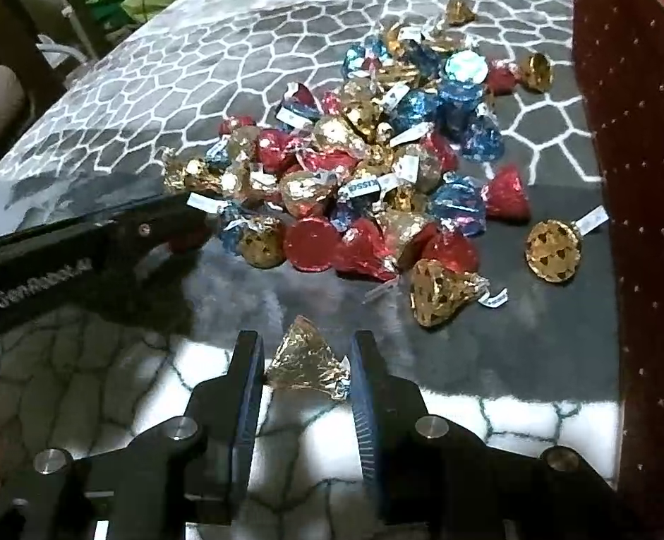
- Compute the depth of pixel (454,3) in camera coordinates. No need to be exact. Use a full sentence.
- The range from the camera to pixel (454,3) is 26 cm.
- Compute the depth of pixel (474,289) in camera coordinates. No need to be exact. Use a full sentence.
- The range from the camera to pixel (474,289) is 14 cm.
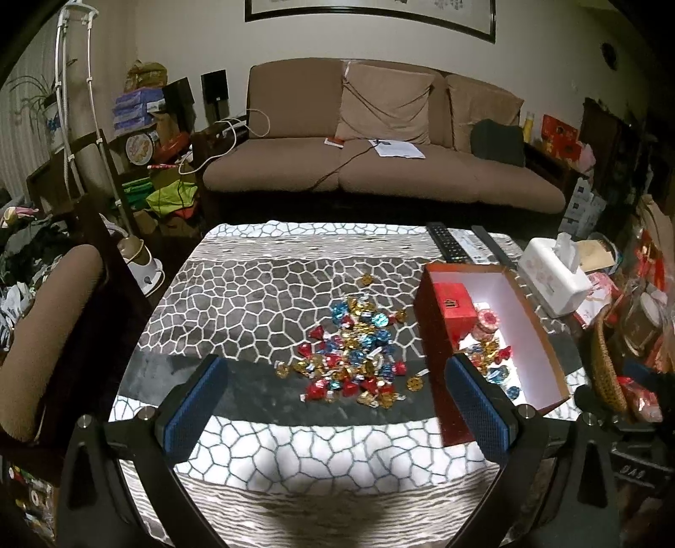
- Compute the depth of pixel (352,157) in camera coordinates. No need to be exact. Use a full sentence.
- The range from the camera to pixel (352,157) is 101 cm.
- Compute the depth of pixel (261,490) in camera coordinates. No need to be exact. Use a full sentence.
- The range from the camera to pixel (261,490) is 23 cm.
